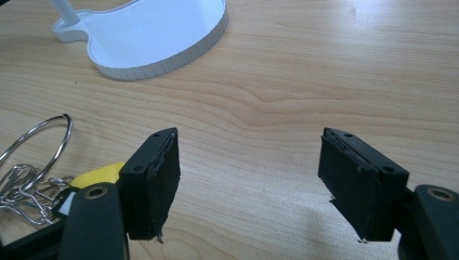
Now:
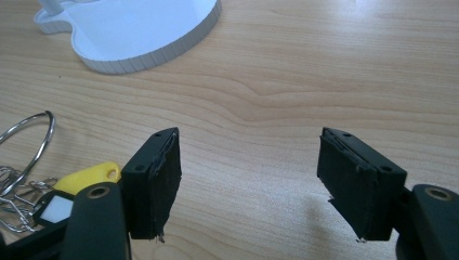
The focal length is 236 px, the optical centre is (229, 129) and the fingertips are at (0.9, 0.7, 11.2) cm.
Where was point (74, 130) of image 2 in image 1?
[88, 132]
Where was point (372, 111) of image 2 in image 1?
[369, 117]
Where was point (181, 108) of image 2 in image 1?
[189, 113]
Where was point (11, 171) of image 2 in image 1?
[31, 169]
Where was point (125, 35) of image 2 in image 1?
[137, 44]
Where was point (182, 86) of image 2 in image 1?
[190, 92]
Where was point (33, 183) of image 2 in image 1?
[52, 180]
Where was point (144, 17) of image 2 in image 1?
[156, 28]
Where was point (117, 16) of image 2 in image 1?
[130, 26]
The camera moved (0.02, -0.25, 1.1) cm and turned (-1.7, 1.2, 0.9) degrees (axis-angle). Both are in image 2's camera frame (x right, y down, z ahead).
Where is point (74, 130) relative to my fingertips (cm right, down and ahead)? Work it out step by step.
Same point in image 1: (88, 132)
Lens distortion: small
Without the rotation = (88, 132) rotated by (1.7, -1.2, -0.9) degrees = (81, 127)
Shift in x = 81 − 74 = 7 px, too small to triangulate
Depth by eye ≈ 19.4 cm
Right of the camera ≈ -12.9 cm
Down from the camera ≈ 0.1 cm
Offset = (right, down, depth) − fingertips = (-12.9, 0.1, 19.4) − (0.9, 0.7, 11.2) = (-13.8, -0.6, 8.2) cm
Is that point where the fingertips would close? no
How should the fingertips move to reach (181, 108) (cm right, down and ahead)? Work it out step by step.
Same point in image 1: (189, 113)
Lens distortion: small
Without the rotation = (189, 113) rotated by (1.7, -1.2, -0.9) degrees = (183, 107)
Shift in x = 183 − 181 = 2 px, too small to triangulate
Depth by eye ≈ 18.5 cm
Right of the camera = (x − centre x) × depth / focal length = (181 − 229) × 18.5 / 236 = -3.8 cm
Down from the camera = (y − centre y) × depth / focal length = (108 − 129) × 18.5 / 236 = -1.6 cm
Offset = (right, down, depth) − fingertips = (-3.8, -1.6, 18.5) − (0.9, 0.7, 11.2) = (-4.7, -2.3, 7.3) cm
Is that point where the fingertips would close? no
